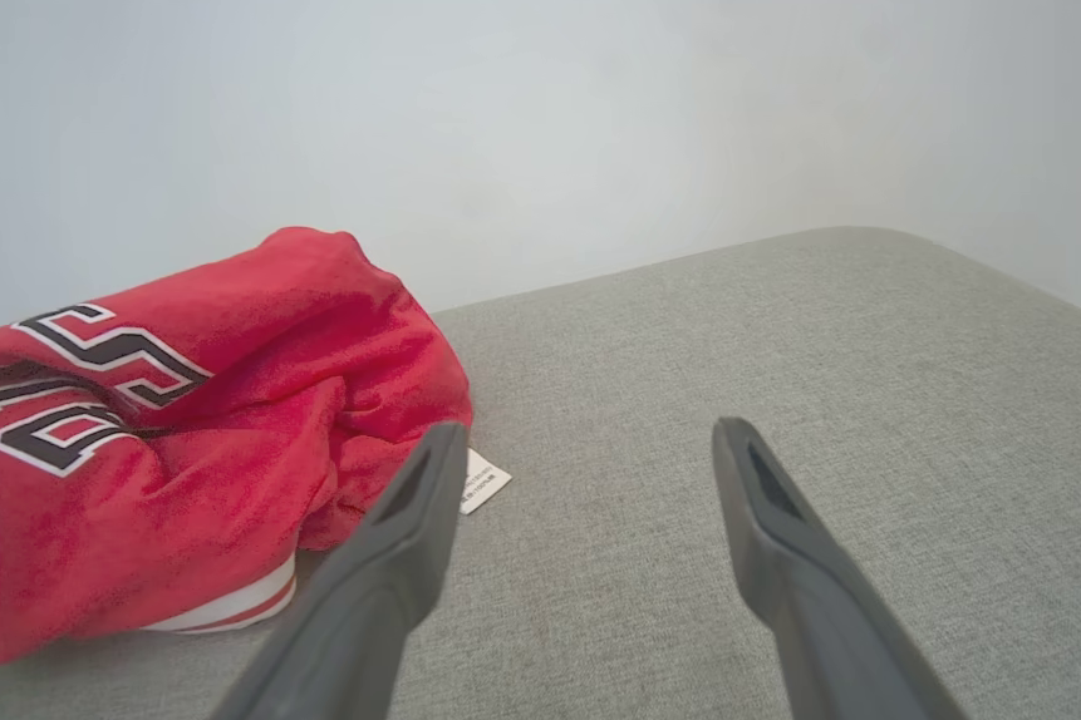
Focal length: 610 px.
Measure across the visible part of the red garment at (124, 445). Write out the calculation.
Physical size ≈ 12.0 cm
Opposite edges: (76, 304), (188, 629)
Size in the image = √((188 - 76)² + (629 - 304)²) = 344 px
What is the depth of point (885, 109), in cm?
61.1
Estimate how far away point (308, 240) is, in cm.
26.5
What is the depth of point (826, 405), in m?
0.282
